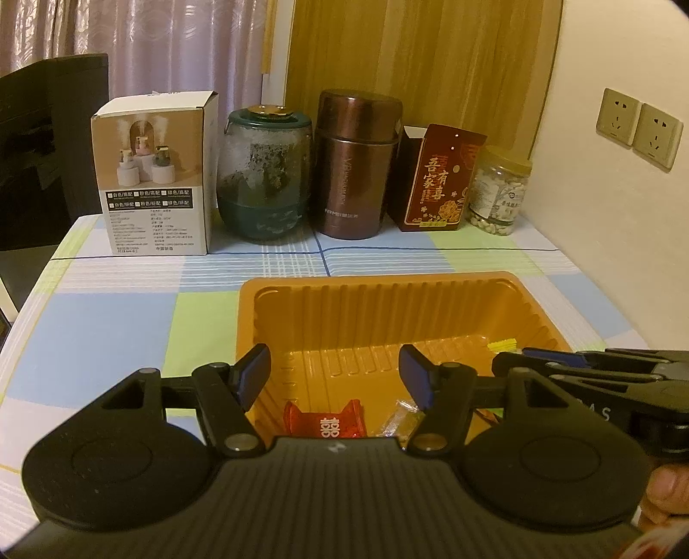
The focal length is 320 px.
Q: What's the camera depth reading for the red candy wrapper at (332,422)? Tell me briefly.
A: Somewhere near 199 mm.
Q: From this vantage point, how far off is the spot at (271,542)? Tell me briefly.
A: Somewhere near 35 mm.
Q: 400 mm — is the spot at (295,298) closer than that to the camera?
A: Yes
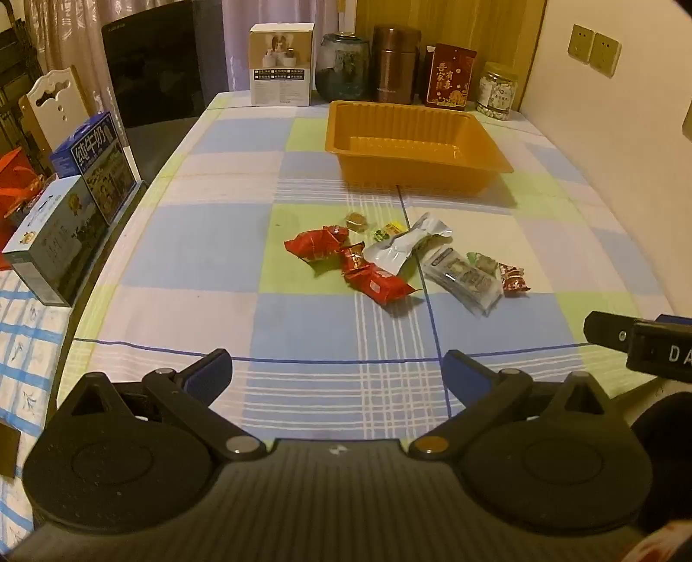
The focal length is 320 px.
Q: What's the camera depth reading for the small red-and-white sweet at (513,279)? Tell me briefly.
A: Somewhere near 334 mm.
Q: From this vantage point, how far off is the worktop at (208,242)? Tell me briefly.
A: Somewhere near 367 mm.
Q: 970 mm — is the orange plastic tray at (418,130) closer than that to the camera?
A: Yes
